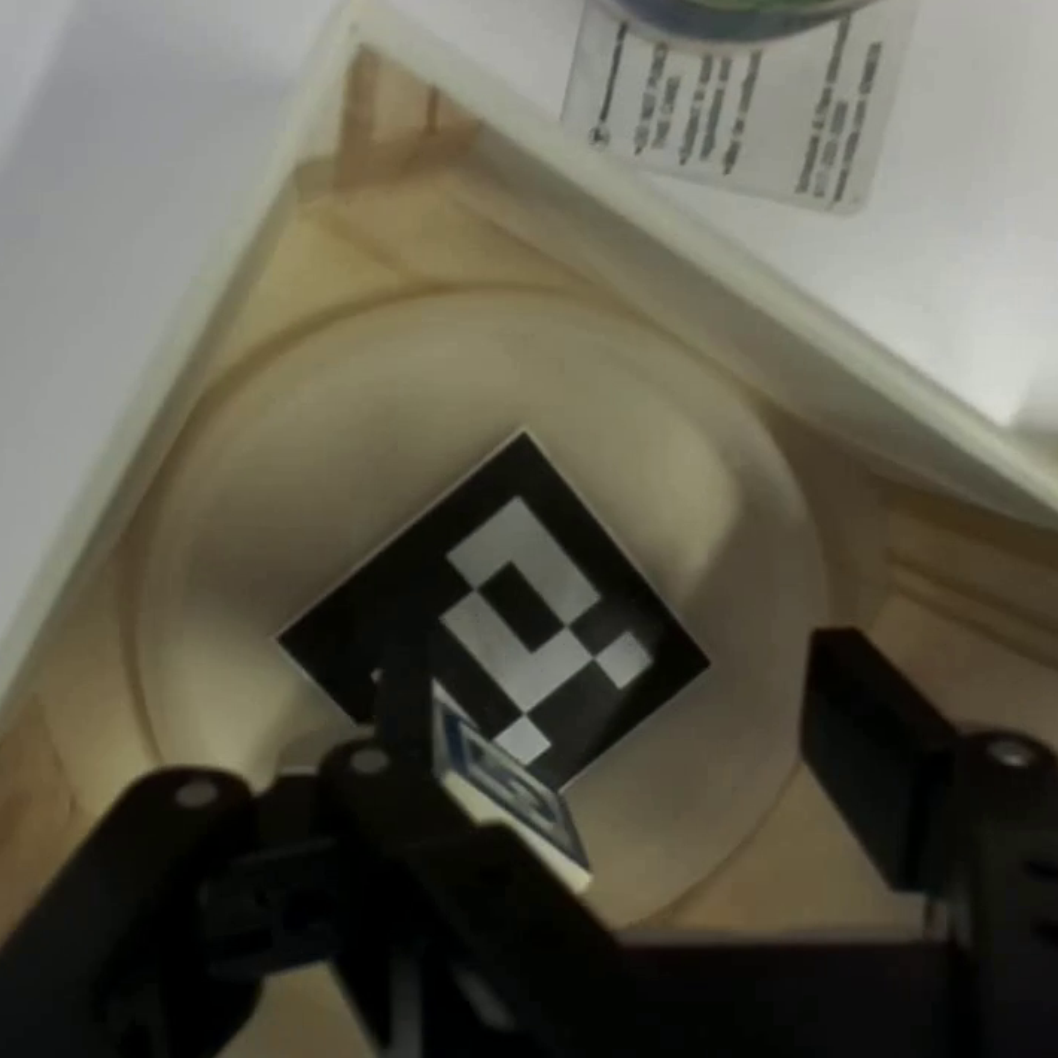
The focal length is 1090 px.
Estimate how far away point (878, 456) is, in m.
0.168
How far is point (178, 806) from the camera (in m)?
0.113
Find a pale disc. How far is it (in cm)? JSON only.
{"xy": [344, 429], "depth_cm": 17.1}
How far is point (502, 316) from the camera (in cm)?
16.8
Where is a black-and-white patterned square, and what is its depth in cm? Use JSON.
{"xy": [564, 645], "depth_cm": 18.1}
